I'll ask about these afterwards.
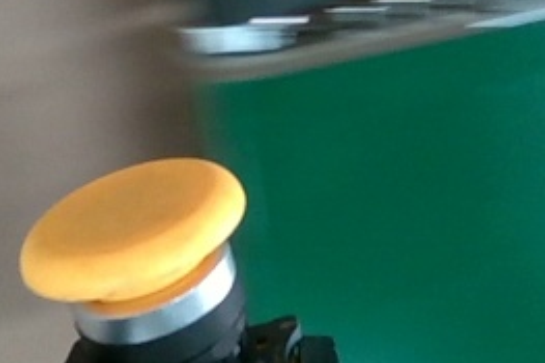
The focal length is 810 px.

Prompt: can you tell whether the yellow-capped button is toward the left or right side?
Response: left

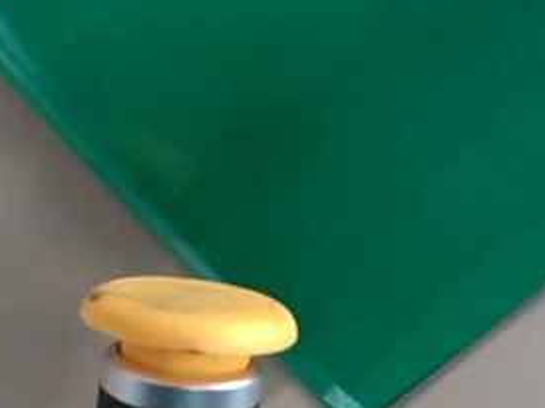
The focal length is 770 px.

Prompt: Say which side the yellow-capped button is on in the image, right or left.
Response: left

